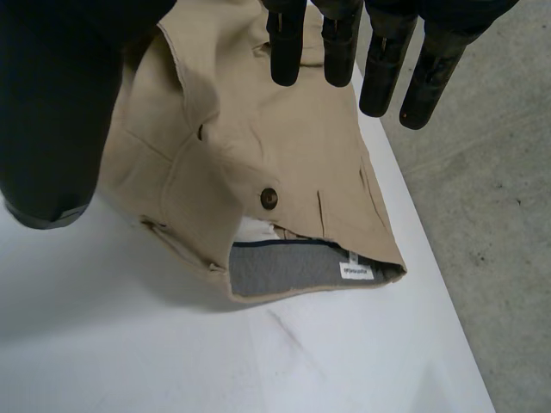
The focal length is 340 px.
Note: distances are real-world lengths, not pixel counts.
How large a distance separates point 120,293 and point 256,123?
20.7cm

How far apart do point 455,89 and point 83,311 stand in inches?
29.22

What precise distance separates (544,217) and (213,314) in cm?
60.6

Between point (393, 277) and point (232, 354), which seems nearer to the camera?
point (232, 354)

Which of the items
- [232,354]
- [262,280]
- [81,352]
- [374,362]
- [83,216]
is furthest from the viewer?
[374,362]

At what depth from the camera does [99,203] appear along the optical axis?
0.191 m

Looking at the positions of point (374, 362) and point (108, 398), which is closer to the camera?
point (108, 398)

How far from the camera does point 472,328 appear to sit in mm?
616

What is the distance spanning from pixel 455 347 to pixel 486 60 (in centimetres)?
52.9

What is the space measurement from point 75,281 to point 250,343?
0.392ft

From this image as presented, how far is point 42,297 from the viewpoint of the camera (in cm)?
15.2

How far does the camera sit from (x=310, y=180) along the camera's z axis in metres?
0.367

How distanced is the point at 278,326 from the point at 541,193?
0.561 m

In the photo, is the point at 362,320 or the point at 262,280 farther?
the point at 362,320

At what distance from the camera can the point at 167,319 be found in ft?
0.632

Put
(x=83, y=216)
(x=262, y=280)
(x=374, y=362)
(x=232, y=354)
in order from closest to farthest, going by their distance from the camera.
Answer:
1. (x=83, y=216)
2. (x=232, y=354)
3. (x=262, y=280)
4. (x=374, y=362)

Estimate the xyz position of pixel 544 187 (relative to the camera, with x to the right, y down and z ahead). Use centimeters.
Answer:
(46.1, -2.8, 56.9)

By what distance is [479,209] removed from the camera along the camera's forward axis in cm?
62.8

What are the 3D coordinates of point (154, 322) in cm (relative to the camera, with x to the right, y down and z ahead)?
(-6.5, 6.6, 18.7)

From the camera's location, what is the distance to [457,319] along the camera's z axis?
62.0 cm

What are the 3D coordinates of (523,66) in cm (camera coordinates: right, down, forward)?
(45.1, -24.7, 60.4)

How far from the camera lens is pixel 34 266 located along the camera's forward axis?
15.5 centimetres

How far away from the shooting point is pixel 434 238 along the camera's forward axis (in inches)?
26.50
